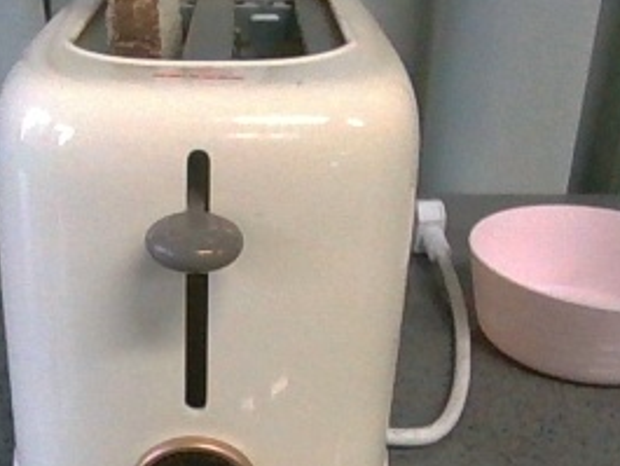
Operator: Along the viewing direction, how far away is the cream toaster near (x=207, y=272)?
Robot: 9.8 in
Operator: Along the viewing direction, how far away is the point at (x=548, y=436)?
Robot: 15.6 in
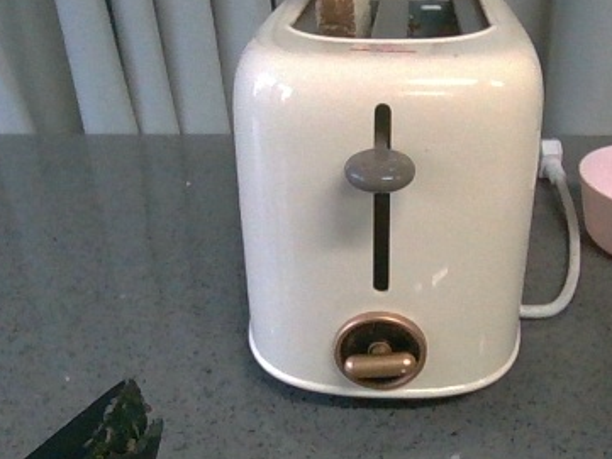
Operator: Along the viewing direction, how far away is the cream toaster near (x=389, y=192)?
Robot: 9.1 in
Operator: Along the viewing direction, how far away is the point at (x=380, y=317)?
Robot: 10.8 in
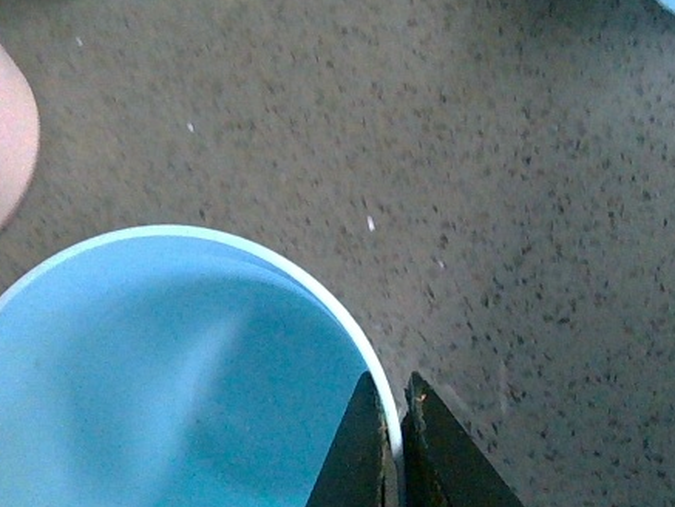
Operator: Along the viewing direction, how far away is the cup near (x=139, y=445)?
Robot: 5.7 in
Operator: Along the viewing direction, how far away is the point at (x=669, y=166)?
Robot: 7.9 in
